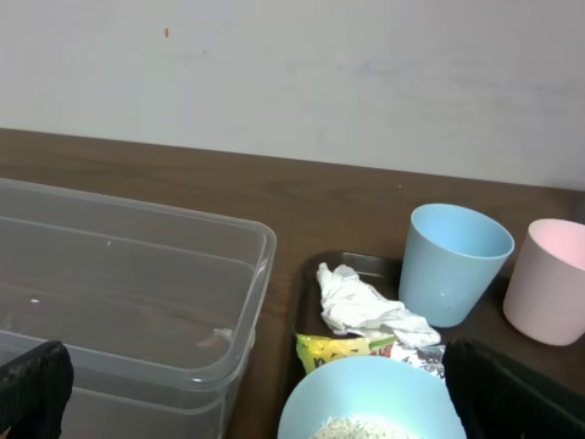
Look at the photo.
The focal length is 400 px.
Input: Would denying that the pink cup near (578, 268) is to the left of the blue cup near (458, 255) be a mistake?
Output: no
Input: Pushing the blue cup near (458, 255) leftward: does that bring it nearer the image centre?
Output: yes
